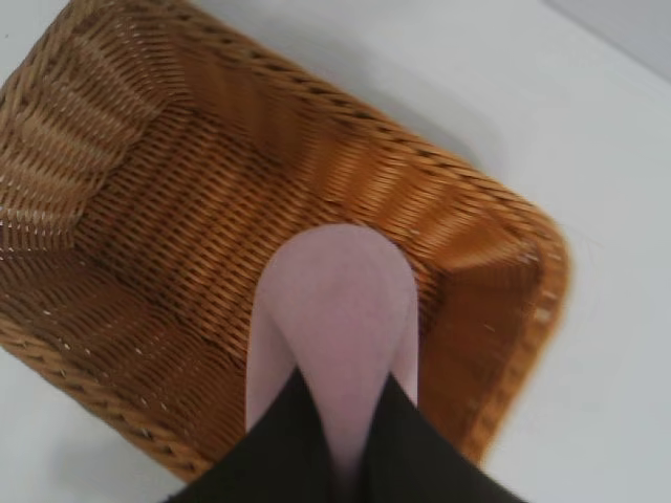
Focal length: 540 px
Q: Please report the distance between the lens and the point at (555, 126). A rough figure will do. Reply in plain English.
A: About 0.26 m from the camera.
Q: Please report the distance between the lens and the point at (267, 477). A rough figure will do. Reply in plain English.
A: About 0.07 m from the camera.
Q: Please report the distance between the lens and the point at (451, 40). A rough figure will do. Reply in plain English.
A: About 0.26 m from the camera.
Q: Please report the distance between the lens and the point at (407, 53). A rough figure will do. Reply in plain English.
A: About 0.26 m from the camera.
